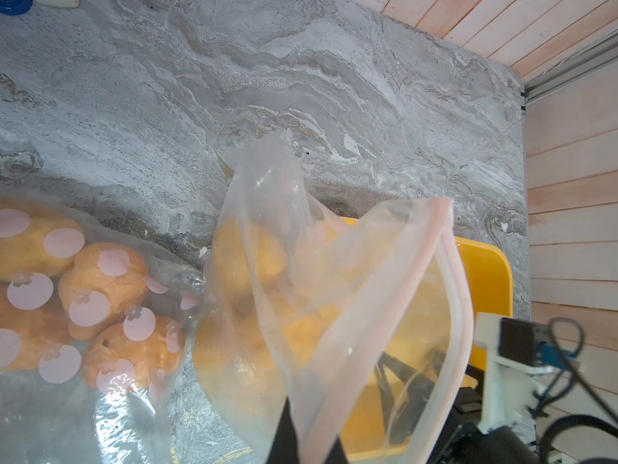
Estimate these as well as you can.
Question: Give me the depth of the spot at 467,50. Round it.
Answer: 50 centimetres

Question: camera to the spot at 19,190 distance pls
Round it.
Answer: 25 centimetres

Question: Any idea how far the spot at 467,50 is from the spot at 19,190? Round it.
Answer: 69 centimetres

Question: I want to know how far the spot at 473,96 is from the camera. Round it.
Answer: 49 centimetres

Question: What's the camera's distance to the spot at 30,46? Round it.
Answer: 26 centimetres

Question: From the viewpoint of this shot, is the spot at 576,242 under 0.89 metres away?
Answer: yes

